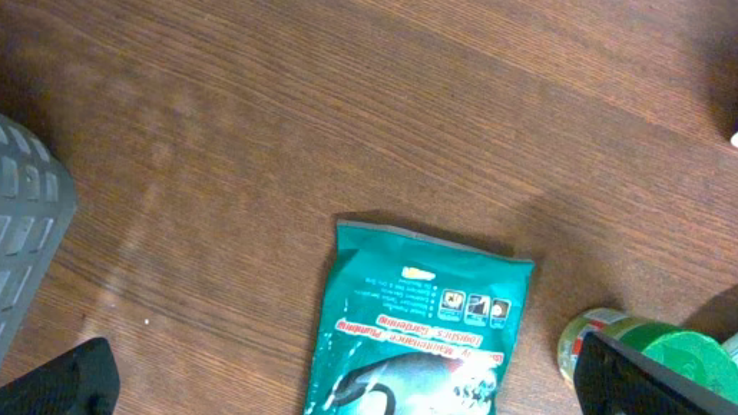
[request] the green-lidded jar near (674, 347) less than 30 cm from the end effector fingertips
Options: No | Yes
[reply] Yes
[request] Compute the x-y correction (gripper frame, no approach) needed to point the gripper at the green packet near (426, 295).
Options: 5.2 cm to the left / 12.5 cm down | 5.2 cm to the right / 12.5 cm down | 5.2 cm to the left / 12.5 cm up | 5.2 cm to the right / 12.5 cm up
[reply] 5.2 cm to the right / 12.5 cm down
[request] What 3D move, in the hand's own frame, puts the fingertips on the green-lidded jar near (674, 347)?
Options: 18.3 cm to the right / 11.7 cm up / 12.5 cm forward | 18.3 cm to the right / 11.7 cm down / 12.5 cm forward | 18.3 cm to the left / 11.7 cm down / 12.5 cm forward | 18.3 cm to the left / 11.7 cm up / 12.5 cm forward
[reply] 18.3 cm to the right / 11.7 cm down / 12.5 cm forward
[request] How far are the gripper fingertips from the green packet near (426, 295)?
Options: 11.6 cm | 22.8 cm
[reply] 22.8 cm
